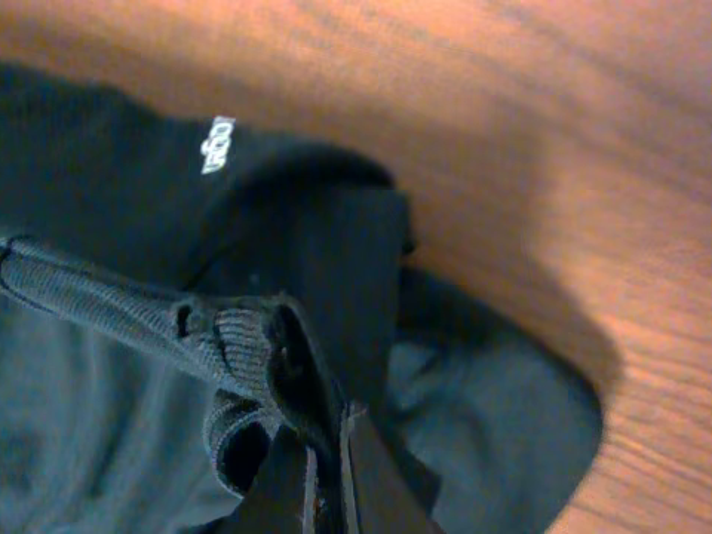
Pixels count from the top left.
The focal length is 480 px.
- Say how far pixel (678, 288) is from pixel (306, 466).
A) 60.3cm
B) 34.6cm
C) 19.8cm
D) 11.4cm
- C
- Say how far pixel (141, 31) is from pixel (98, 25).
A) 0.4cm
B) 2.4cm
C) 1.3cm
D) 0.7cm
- B
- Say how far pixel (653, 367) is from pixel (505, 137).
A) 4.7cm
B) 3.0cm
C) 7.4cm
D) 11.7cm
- D
